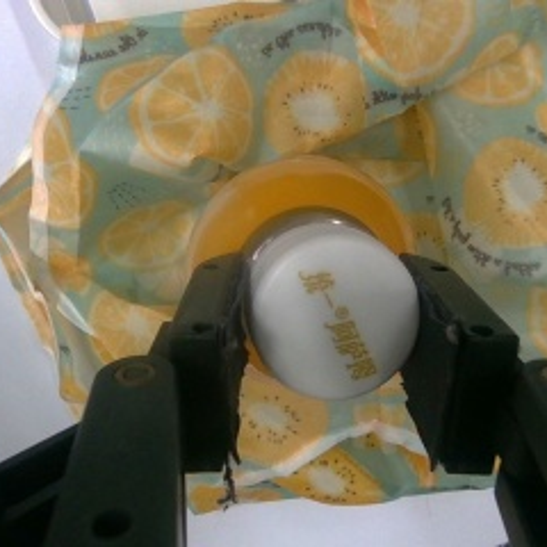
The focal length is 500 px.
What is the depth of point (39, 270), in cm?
21.8
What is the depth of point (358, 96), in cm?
19.9
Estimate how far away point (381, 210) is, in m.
0.140
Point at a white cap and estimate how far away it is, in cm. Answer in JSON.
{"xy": [333, 311], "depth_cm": 9.0}
